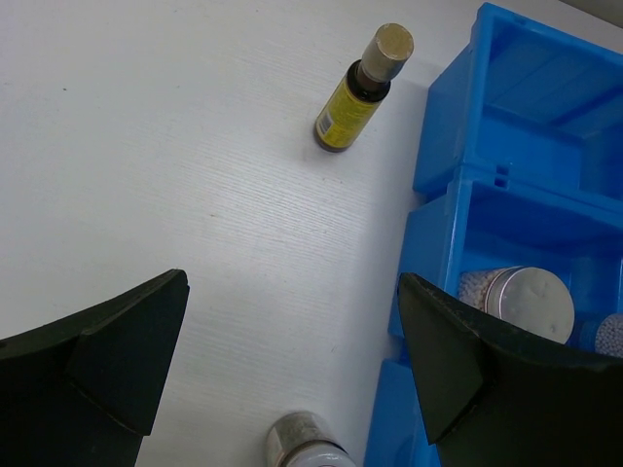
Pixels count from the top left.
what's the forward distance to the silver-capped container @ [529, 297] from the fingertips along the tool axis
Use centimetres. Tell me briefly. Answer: 4.4 cm or so.
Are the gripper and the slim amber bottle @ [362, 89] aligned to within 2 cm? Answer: Nope.
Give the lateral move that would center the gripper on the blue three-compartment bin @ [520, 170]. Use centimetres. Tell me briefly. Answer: Something like 18.0 cm to the right.
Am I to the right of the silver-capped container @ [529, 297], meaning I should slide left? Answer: Nope.
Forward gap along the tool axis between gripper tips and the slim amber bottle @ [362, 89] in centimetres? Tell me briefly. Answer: 18.8 cm more.
